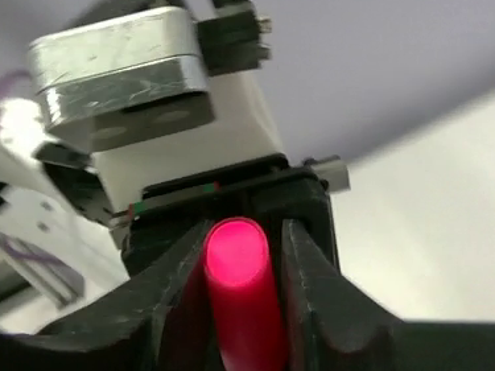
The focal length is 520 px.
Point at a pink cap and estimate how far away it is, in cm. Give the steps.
Pixel: (236, 262)
Edge pixels: (213, 310), (278, 298)
Size in the image = sqrt((278 - 213)**2 + (310 - 298)**2) = 66 px
Real size ~ 1.5 cm
Distance from the camera = focal length * real size / size in the image = 520 * 1.5 / 66 = 11.8 cm
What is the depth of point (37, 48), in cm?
12.3
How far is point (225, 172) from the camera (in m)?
0.166
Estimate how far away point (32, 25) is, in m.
0.593
